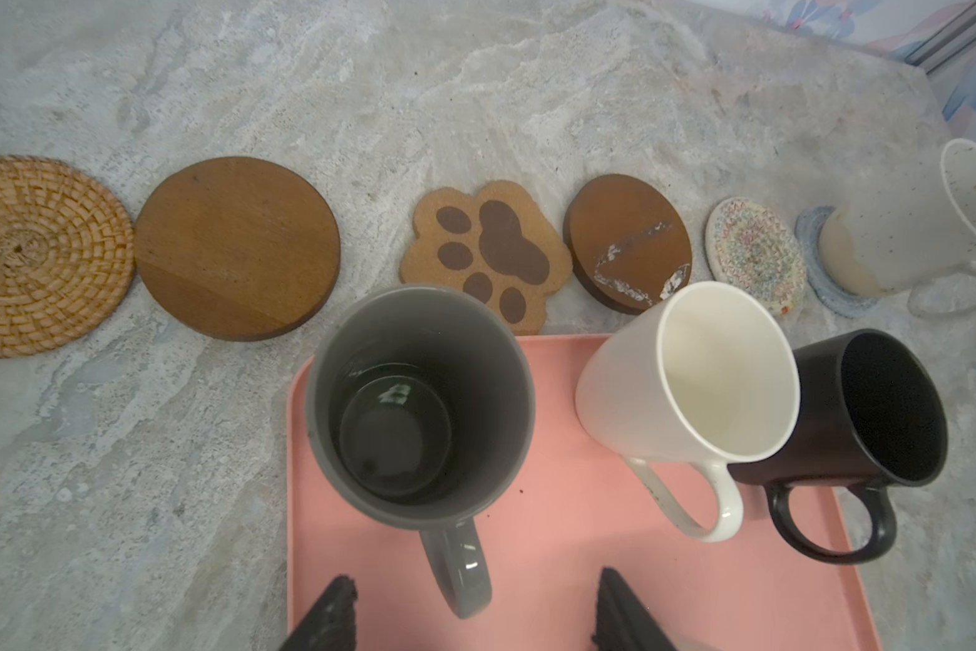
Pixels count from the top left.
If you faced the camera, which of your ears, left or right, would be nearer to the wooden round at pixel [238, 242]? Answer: right
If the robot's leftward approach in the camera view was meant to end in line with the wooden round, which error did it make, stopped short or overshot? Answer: stopped short
